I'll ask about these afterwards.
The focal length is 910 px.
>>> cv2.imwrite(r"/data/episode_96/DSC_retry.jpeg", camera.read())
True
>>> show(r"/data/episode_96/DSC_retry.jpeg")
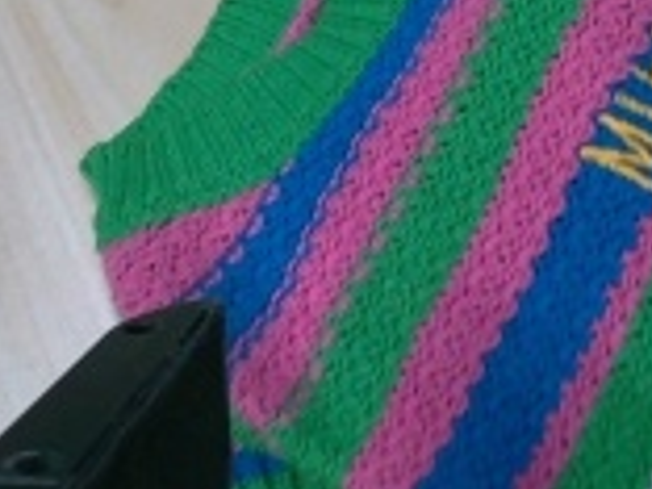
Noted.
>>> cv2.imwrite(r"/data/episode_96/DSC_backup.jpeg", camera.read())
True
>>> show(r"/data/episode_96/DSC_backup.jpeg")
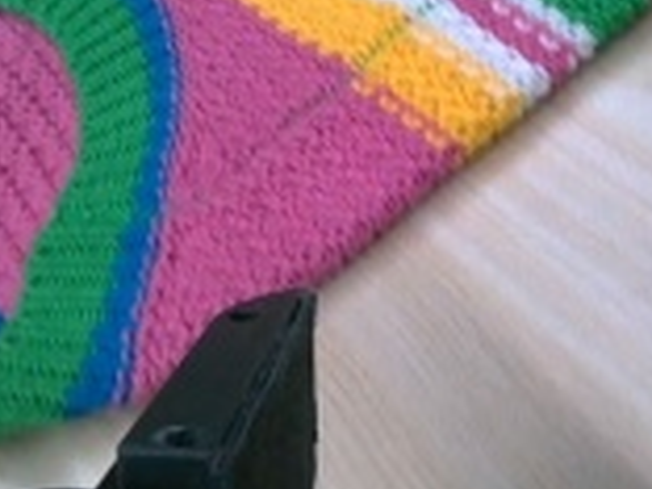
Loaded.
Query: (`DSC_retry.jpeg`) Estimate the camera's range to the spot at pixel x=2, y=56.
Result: 22.3 centimetres
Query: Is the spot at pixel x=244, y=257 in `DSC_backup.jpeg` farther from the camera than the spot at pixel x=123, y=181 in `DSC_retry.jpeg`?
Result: no
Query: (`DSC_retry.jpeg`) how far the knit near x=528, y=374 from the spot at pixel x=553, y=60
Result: 5.7 centimetres
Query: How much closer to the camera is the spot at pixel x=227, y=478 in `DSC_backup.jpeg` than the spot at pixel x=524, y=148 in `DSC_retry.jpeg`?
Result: 9.2 centimetres
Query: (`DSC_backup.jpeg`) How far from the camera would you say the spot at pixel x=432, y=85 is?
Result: 15.9 centimetres
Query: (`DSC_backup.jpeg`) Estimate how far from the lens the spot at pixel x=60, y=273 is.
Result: 16.6 centimetres
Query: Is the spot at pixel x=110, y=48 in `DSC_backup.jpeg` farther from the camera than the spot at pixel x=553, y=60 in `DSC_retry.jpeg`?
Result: yes
